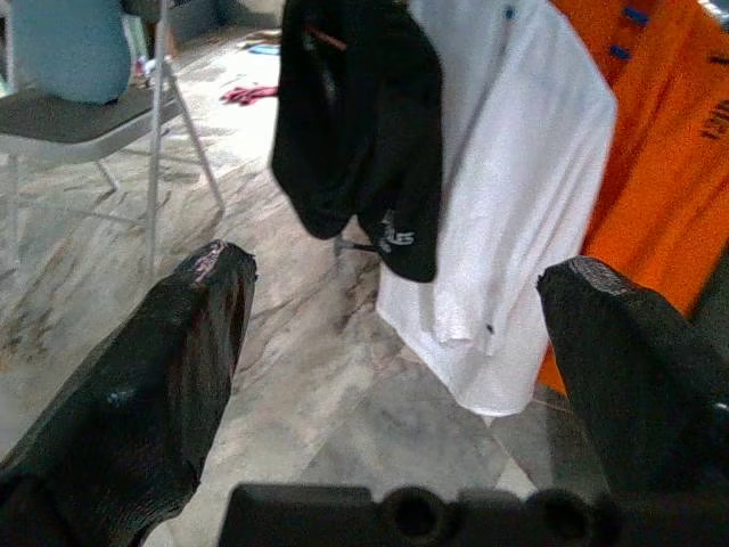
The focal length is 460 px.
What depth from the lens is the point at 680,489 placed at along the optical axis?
2.46 inches

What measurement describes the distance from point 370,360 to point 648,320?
99.4cm

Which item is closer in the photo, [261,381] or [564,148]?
[564,148]

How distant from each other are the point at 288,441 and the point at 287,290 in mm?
412

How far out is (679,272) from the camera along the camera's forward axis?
586 millimetres

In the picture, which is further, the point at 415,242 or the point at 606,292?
the point at 415,242

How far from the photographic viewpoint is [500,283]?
2.299 feet

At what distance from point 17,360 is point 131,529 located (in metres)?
1.207

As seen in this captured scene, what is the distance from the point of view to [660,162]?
549 mm

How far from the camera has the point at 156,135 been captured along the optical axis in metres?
1.065

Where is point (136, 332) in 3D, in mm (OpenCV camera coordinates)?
(-32, 9, 65)

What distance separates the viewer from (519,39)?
0.549 metres

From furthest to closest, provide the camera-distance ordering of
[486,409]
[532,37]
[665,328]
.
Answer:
[486,409]
[532,37]
[665,328]

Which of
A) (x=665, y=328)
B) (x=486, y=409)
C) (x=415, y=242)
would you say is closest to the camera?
(x=665, y=328)

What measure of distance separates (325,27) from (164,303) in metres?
0.664

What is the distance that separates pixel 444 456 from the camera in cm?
88.9

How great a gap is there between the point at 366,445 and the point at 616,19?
2.577ft

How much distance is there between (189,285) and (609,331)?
0.228 ft

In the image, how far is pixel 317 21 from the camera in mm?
649

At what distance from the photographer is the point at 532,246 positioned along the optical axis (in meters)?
0.640

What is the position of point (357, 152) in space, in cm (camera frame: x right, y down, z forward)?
(-1.3, -15.3, 61.8)

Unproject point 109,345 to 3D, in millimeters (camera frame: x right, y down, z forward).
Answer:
(-35, 11, 64)
